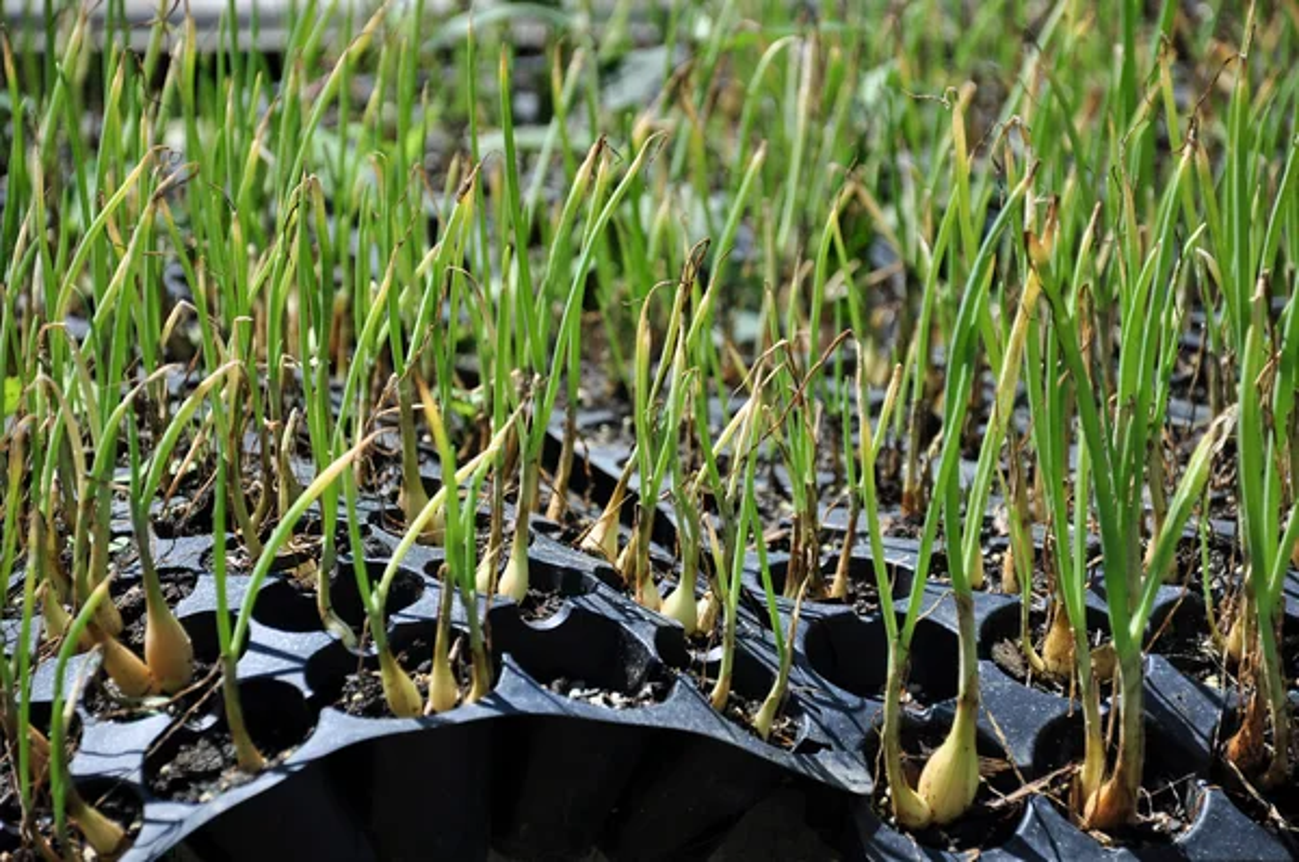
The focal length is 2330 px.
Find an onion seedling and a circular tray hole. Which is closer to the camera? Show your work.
Onion seedling: at (1122, 510), depth ≈ 45.5 cm
Circular tray hole: at (362, 672), depth ≈ 50.1 cm
Depths: 45.5 < 50.1
Closer to the camera: onion seedling
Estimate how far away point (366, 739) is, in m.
0.470
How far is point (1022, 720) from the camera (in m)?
0.504
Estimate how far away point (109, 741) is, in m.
0.469
